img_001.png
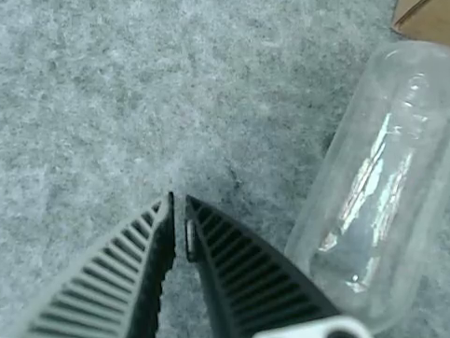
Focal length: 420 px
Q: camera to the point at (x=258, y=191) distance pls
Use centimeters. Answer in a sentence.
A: The point at (x=258, y=191) sits about 16.3 centimetres away.
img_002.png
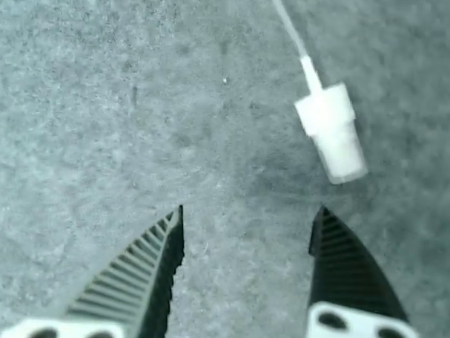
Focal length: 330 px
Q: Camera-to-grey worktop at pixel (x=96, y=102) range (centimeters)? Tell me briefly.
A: About 18.1 centimetres from the camera.
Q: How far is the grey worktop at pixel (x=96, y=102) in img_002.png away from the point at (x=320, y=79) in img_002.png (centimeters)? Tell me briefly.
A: Close to 11.7 centimetres.
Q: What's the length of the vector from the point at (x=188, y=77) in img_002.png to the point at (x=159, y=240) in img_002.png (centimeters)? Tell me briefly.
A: Just about 9.4 centimetres.
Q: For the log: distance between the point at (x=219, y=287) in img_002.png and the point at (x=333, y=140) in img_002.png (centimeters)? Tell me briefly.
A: Approximately 9.4 centimetres.
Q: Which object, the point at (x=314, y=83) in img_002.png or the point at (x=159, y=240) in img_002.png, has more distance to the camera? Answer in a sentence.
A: The point at (x=314, y=83) in img_002.png is further away.
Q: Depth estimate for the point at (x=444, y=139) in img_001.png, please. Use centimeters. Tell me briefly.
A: About 16.0 centimetres.
